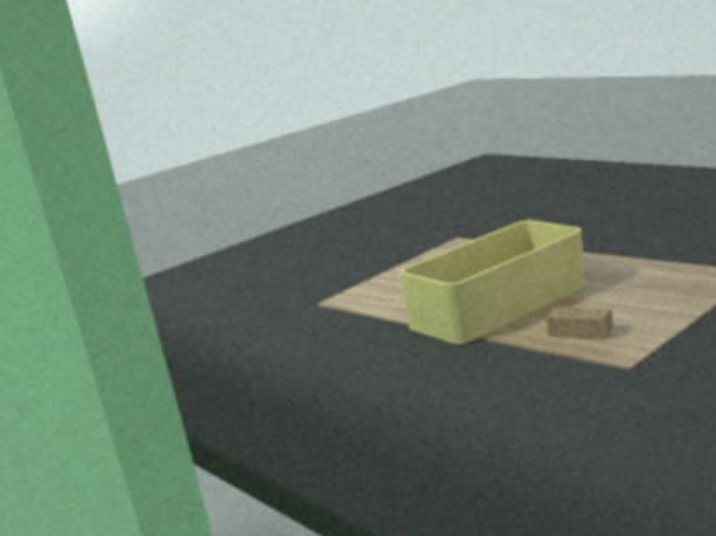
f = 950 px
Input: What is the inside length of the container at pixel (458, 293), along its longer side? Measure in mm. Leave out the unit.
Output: 166
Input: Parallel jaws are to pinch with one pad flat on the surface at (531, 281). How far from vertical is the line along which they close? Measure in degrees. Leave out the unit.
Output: 90
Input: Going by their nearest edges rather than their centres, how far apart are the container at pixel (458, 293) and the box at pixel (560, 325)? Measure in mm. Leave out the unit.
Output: 45
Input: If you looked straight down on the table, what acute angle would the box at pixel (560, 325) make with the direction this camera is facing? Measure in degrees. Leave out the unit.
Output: 58
